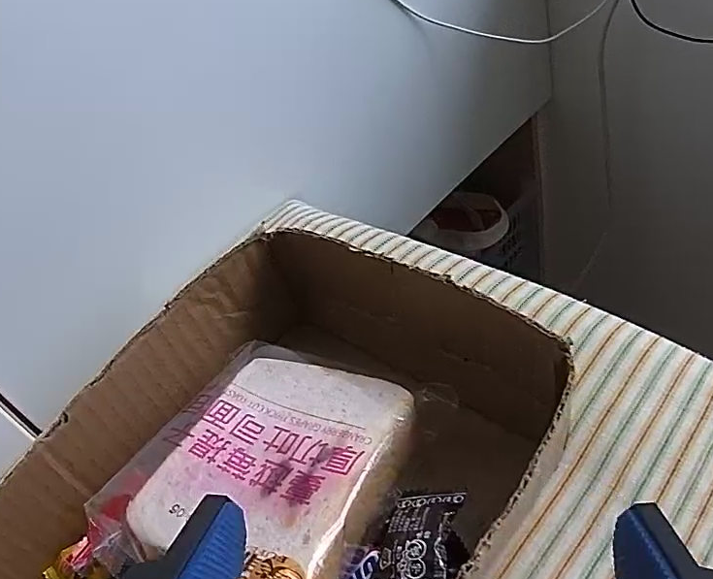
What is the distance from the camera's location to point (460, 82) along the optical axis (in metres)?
0.52

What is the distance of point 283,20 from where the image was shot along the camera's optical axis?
364mm

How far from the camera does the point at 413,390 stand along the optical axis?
0.875ft

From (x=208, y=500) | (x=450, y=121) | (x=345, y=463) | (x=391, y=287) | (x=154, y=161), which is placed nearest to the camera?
(x=208, y=500)

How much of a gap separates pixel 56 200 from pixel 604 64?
20.87 inches

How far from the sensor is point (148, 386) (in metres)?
0.26

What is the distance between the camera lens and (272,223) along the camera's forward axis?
40.3 cm

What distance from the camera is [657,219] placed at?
636 mm

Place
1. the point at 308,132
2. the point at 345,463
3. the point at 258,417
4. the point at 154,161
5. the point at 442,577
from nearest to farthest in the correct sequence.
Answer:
the point at 442,577, the point at 345,463, the point at 258,417, the point at 154,161, the point at 308,132

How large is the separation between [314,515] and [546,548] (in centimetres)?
9.3

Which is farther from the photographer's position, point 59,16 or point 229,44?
point 229,44

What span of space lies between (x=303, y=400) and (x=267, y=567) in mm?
76

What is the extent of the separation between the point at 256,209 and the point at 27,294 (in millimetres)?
167

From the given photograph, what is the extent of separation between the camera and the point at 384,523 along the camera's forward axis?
203 mm

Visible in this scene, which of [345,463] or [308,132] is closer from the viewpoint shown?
[345,463]

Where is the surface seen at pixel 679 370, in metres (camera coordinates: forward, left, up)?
(0.239, -0.144, -0.034)

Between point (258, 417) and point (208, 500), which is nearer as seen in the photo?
point (208, 500)

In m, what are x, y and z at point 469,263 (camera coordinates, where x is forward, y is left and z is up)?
(0.320, -0.061, 0.015)

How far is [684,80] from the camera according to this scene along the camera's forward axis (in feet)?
1.65

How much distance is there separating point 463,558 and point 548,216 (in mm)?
651

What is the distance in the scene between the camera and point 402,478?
217mm

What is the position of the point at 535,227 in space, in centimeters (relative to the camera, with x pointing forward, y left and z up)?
(79.2, -24.3, 8.8)

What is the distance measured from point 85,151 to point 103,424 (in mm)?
149
